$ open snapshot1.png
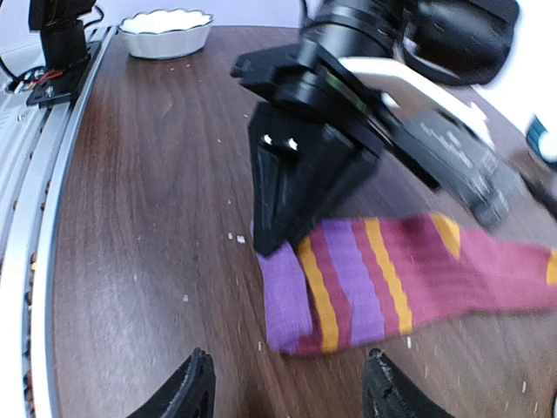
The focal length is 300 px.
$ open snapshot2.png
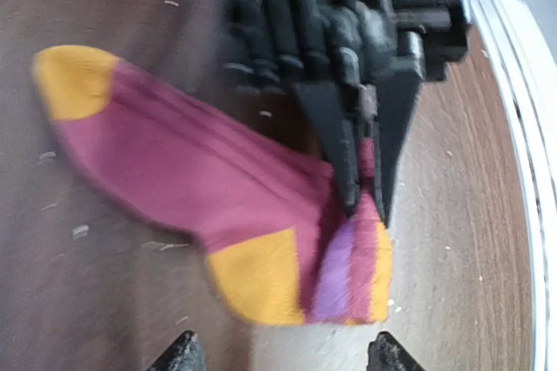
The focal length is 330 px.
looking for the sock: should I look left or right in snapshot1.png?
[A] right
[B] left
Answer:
A
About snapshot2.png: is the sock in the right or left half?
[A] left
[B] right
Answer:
A
